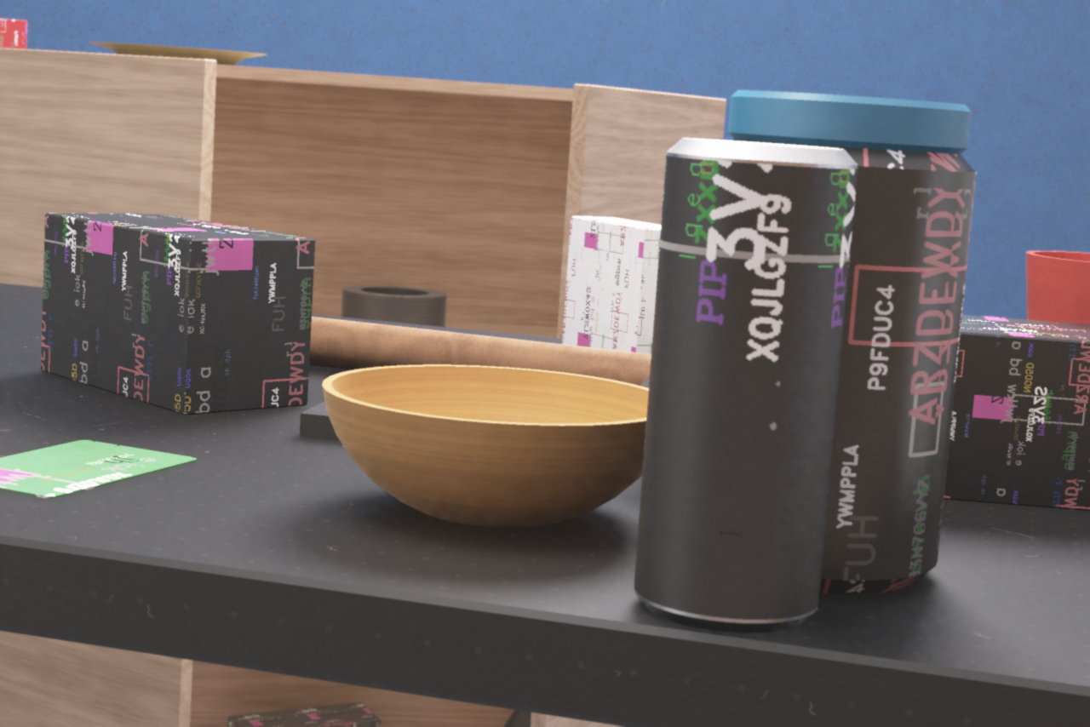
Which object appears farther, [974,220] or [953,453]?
[974,220]

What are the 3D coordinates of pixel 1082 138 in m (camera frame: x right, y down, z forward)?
(1.114, -0.467, 3.729)

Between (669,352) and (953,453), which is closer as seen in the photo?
(669,352)

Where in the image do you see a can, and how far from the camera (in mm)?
(743, 382), 484 mm

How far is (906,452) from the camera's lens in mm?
539

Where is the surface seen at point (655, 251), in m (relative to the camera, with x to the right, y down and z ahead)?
(0.058, -0.059, 0.951)

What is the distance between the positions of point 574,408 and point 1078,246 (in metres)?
3.291

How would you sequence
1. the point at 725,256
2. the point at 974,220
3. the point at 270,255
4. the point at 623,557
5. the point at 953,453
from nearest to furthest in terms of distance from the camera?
the point at 725,256 → the point at 623,557 → the point at 953,453 → the point at 270,255 → the point at 974,220

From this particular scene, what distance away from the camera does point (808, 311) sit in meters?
0.484

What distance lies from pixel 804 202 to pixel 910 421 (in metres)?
0.094

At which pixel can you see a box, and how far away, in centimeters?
(178, 311), 76.9 centimeters

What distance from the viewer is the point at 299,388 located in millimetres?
809

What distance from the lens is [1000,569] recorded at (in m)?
0.592

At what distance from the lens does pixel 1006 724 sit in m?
0.475

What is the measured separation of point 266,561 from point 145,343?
0.903ft

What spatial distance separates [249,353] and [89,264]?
0.311 ft

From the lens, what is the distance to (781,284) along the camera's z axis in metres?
0.480

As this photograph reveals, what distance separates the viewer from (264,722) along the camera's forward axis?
2085 millimetres

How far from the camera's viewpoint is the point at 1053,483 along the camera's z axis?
2.279ft
